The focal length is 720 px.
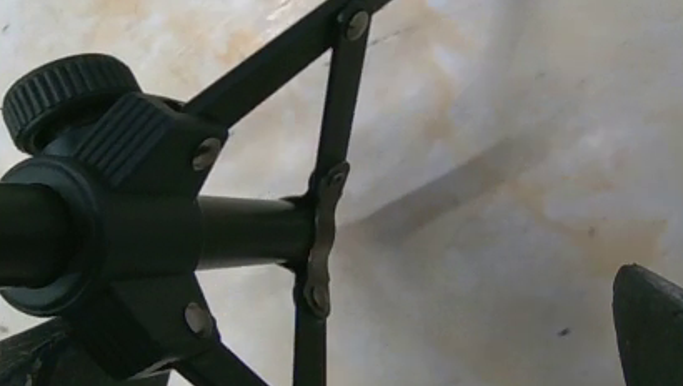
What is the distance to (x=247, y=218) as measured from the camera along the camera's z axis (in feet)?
0.45

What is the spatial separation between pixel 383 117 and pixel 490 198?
0.04 m

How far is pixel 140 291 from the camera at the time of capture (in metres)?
0.10

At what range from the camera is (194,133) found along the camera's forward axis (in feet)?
0.37

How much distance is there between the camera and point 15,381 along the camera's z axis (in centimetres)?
9.3

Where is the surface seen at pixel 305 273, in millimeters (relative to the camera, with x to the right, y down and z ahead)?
(-7, 17, 152)

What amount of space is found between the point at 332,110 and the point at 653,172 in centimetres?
7.3

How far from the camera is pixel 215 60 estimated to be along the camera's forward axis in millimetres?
206

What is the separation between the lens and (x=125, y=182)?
105 millimetres

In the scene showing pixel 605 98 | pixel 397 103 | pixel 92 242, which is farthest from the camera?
pixel 397 103

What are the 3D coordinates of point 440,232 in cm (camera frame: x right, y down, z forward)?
(2.5, 1.0, 17.6)

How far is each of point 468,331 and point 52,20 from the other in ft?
0.53

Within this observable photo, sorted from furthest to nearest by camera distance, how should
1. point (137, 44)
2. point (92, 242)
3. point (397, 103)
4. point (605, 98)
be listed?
1. point (137, 44)
2. point (397, 103)
3. point (605, 98)
4. point (92, 242)

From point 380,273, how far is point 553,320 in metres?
0.04

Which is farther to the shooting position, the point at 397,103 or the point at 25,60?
the point at 25,60

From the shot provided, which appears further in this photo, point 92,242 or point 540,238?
point 540,238

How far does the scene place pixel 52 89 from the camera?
0.364 ft

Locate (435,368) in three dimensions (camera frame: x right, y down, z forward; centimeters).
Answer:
(2.3, 4.3, 17.5)

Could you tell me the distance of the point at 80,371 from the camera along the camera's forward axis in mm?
108

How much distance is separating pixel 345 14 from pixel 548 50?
5.5cm

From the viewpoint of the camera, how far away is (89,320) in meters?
0.10

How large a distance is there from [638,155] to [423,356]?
0.07 meters

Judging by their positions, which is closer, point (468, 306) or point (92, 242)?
point (92, 242)
